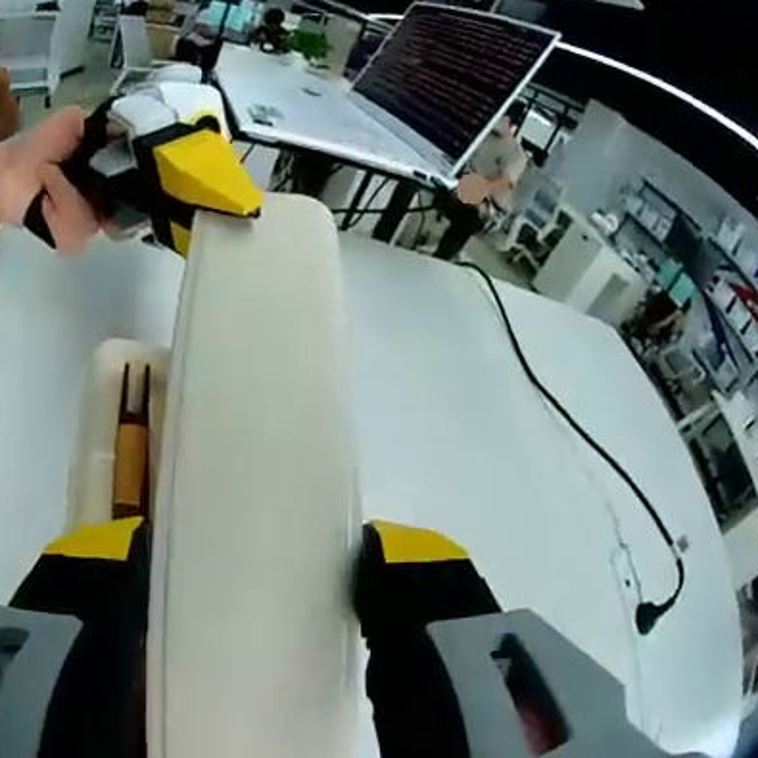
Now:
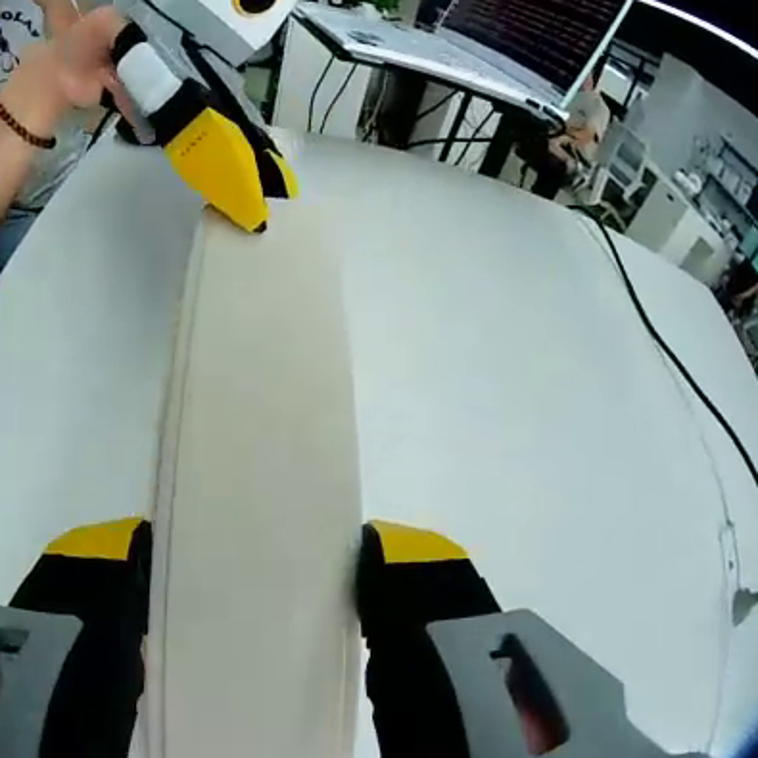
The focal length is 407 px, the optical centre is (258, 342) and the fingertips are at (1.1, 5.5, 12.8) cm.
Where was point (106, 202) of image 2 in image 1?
[31, 267]
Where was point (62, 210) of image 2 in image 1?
out of view
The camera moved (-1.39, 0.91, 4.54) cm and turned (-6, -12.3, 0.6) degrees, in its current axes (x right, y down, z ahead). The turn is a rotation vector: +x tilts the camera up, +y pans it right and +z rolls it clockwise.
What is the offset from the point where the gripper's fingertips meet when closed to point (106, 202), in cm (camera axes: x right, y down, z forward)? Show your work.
Same point in image 1: (31, 267)
Lens distortion: too large to triangulate
Depth: about 26.0 cm
Right of the camera: about -10.7 cm
Down from the camera: about -9.9 cm
Offset = (right, down, depth) - fingertips = (-10.7, -9.9, 26.0) - (1.1, 5.5, 12.8) = (-11.8, -15.4, 13.2) cm
If I closed now, would that point be between the fingertips? no
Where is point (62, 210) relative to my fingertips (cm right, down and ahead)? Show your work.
Same point in image 1: out of view, so can't triangulate
Depth: about 25.0 cm
Right of the camera: about -13.7 cm
Down from the camera: about -9.3 cm
Offset = (right, down, depth) - fingertips = (-13.7, -9.3, 25.0) - (1.1, 5.5, 12.8) = (-14.8, -14.8, 12.2) cm
If I closed now, would that point be between the fingertips? no
